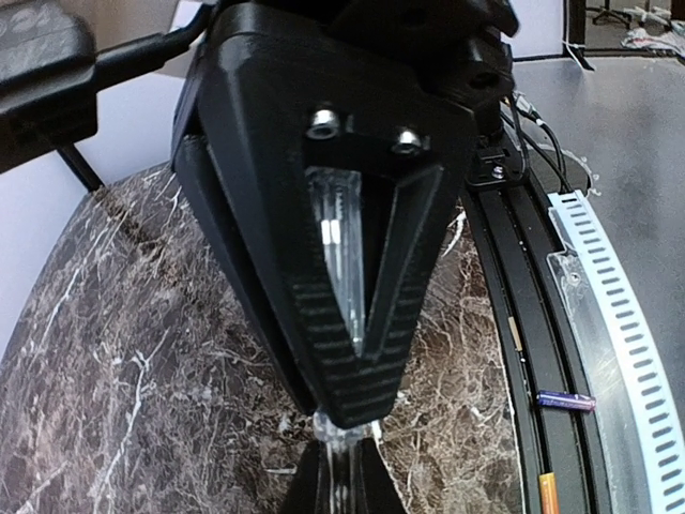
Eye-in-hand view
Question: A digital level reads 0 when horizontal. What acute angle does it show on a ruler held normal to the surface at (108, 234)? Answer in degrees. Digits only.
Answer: 90

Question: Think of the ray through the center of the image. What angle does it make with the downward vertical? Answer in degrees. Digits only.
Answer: 42

